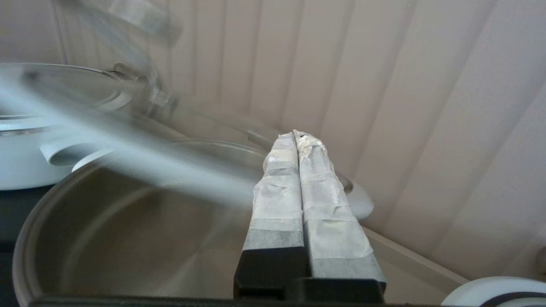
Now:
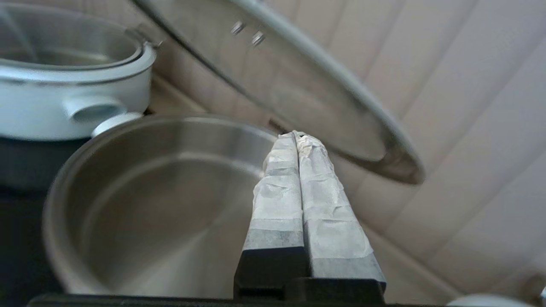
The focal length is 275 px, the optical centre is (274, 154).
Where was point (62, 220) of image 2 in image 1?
[31, 259]
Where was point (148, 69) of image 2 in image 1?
[127, 105]
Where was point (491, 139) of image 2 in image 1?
[465, 115]
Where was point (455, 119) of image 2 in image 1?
[426, 102]
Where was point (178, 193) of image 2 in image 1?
[164, 221]
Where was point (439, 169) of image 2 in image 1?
[423, 155]
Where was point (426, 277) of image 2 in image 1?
[434, 271]
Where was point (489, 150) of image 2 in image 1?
[466, 126]
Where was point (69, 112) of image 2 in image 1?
[46, 156]
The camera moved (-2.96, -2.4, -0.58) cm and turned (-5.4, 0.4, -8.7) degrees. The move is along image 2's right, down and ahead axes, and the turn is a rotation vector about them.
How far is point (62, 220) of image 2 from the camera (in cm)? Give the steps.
Same point in image 1: (31, 259)
Lens distortion: small
With the camera's turn undone = (31, 259) rotated by (5.4, -0.4, 8.7) degrees = (23, 194)
Parallax in x = 23 − 62 = -39 px
Pixels from centre = 23 − 274 = -251 px
Depth = (focal length × move right − pixels from centre × move ahead) / parallax = (275 × (-2.96) − (-251) × (-0.58)) / (-39) = (-814 − 145.58) / (-39) = -959.58 / (-39) = 24.6 cm
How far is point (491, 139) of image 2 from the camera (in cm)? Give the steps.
Same point in image 1: (465, 115)
Lens distortion: small
With the camera's turn undone = (465, 115) rotated by (5.4, -0.4, 8.7) degrees = (470, 118)
Parallax in x = 470 − 491 = -21 px
Pixels from centre = 470 − 274 = 196 px
Depth = (focal length × move right − pixels from centre × move ahead) / parallax = (275 × (-2.96) − 196 × (-0.58)) / (-21) = (-814 − (-113.68)) / (-21) = -700.32 / (-21) = 33.3 cm
